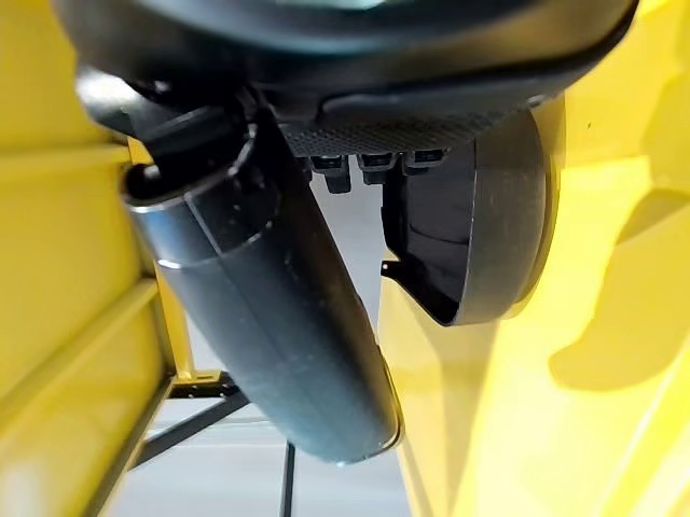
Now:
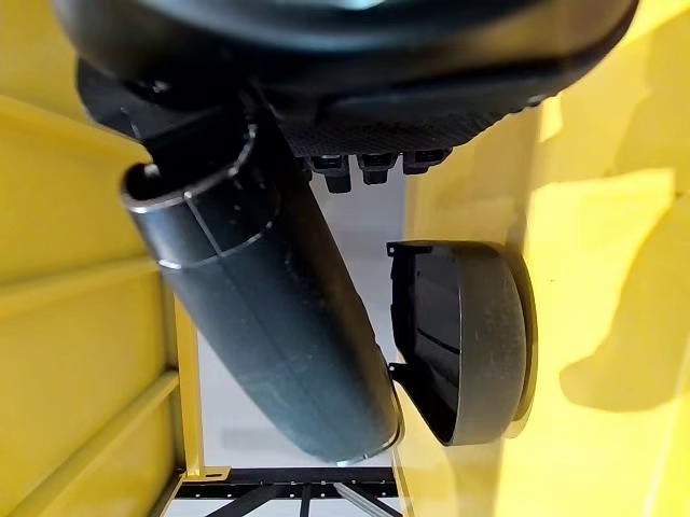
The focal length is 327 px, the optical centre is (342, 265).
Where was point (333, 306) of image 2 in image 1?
on the gripper
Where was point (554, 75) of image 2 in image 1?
on the gripper
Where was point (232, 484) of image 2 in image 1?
[223, 384]
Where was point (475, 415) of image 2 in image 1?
[480, 290]
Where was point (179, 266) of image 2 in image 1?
on the gripper
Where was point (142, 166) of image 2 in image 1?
on the gripper
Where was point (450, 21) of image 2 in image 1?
on the gripper
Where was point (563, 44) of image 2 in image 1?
on the gripper
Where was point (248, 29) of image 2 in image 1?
on the gripper
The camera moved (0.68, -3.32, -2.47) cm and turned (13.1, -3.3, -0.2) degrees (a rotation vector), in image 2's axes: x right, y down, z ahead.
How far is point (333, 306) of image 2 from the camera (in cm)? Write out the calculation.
In image 1: it moves with the camera, so can't triangulate
Depth by eye ≈ 6.6 cm
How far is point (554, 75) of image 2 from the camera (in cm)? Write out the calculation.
In image 1: it moves with the camera, so can't triangulate
Depth by eye ≈ 5.5 cm
